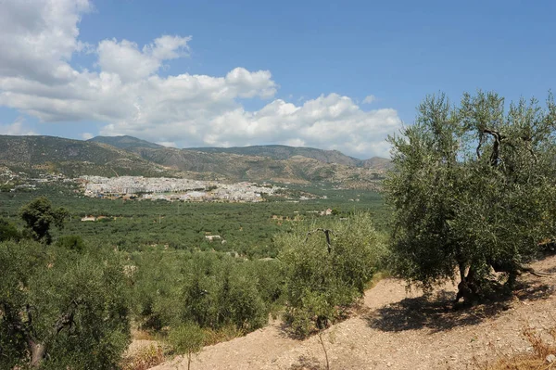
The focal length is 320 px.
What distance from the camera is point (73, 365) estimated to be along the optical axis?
13.6 metres

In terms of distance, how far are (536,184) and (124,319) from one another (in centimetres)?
1972

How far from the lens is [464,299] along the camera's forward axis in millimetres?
13172

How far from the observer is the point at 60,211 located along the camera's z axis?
165ft

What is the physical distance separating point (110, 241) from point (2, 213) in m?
42.0

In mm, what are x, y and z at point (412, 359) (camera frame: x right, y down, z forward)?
(4046, 5228, 9672)

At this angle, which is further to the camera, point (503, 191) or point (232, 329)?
point (232, 329)

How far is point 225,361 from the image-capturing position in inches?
521

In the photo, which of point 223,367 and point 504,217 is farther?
point 223,367

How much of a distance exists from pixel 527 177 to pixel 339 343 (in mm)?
8950

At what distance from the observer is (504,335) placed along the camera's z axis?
361 inches

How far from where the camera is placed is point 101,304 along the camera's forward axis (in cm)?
1549

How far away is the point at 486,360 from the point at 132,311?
65.4 ft

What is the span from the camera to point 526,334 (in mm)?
7465

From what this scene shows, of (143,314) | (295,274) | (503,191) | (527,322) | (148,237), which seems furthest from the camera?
(148,237)

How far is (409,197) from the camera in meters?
12.2

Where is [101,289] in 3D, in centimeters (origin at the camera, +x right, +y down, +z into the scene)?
(-844, 501, 1541)

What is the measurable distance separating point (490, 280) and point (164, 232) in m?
63.7

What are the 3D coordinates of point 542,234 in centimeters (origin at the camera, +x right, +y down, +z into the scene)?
(879, 163, 1070)

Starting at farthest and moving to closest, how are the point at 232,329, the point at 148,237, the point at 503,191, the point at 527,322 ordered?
the point at 148,237 > the point at 232,329 > the point at 503,191 > the point at 527,322

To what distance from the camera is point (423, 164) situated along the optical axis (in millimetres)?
11898

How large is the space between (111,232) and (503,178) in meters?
69.5

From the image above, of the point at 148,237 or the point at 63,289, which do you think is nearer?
the point at 63,289
